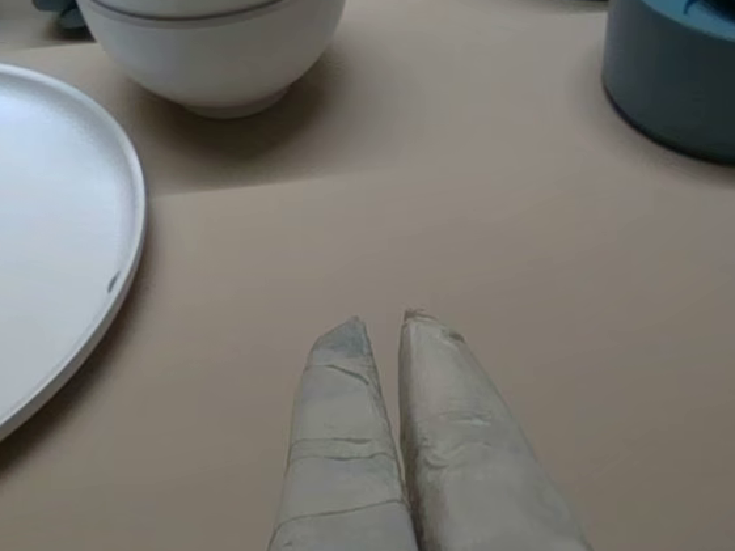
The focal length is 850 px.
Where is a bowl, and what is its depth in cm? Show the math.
Pixel: (222, 63)
Edge pixels: (105, 49), (335, 28)
Span in the image = sqrt((335 - 105)^2 + (49 - 28)^2) = 231 px
Real span: about 9.1 cm
Depth = focal length * real span / span in the image = 850 * 9.1 / 231 = 33.5 cm
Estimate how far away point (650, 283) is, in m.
0.30
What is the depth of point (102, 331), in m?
0.29
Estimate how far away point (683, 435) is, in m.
0.26
